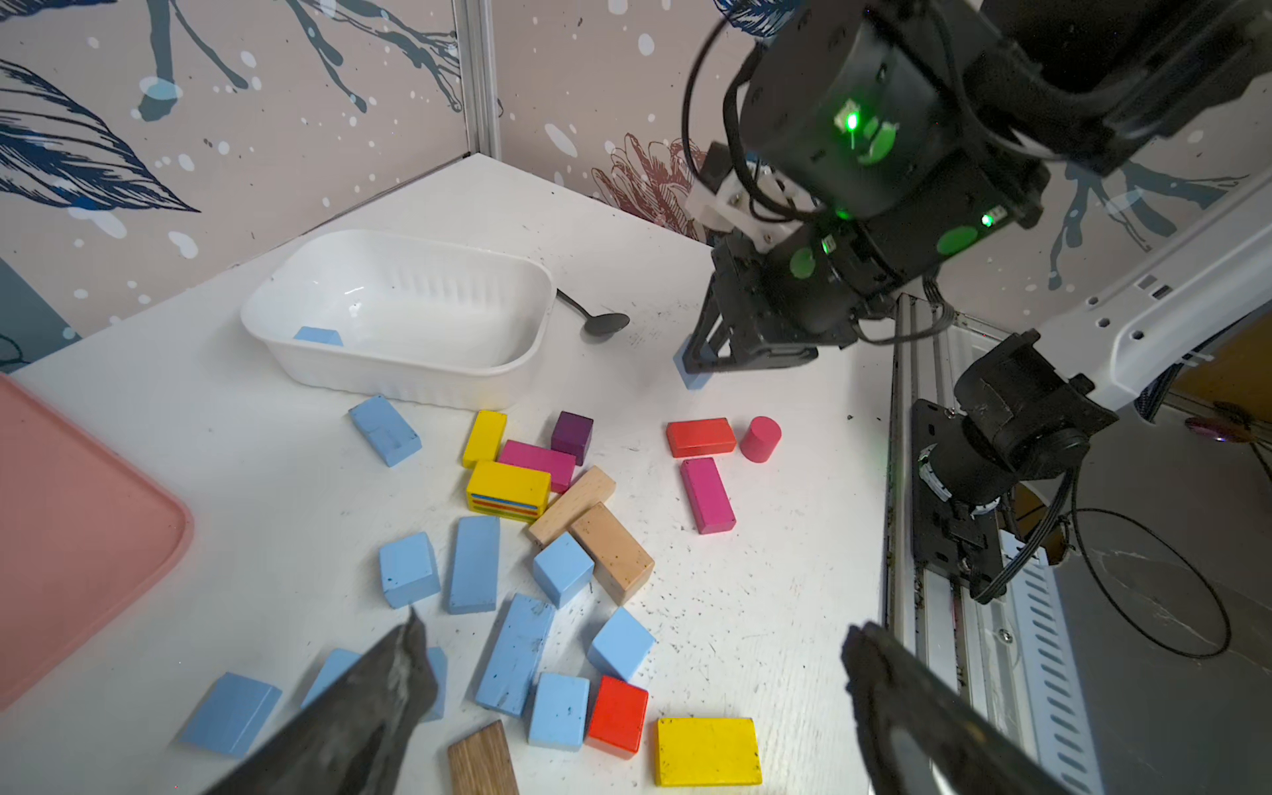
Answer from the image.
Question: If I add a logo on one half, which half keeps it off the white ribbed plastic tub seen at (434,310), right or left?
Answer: right

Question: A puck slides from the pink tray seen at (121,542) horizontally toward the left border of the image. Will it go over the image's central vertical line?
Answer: no

